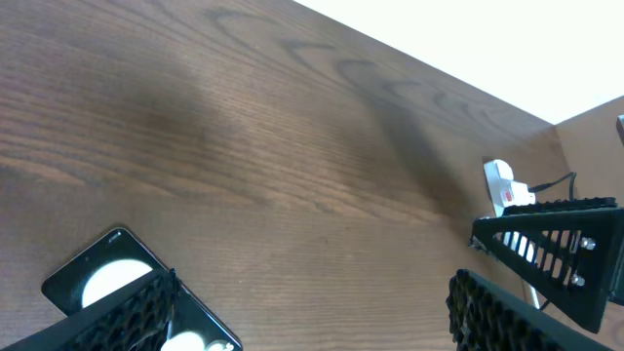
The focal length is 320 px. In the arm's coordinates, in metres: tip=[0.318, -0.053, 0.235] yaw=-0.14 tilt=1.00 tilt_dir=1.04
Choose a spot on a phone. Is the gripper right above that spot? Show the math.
Phone: pixel (118, 258)
Where the gripper would land: (173, 309)
Gap right in the picture ≈ -0.053 m
Gap up in the picture ≈ 0.038 m
Picture right, in the arm's axes = (cos(yaw), sin(yaw)) = (cos(-0.14), sin(-0.14)) = (0.990, -0.140)
Picture up, in the arm's axes = (-sin(yaw), cos(yaw)) = (0.140, 0.990)
Move = gap right × picture right + gap up × picture up = -0.053 × (0.990, -0.140) + 0.038 × (0.140, 0.990) = (-0.047, 0.045) m
New position = tip + move = (0.318, -0.053) + (-0.047, 0.045) = (0.271, -0.008) m
Length of the move = √((-0.047)² + 0.045²) = 0.065 m
Lined up (within 0.02 m)? 0.065 ≥ 0.02, so no
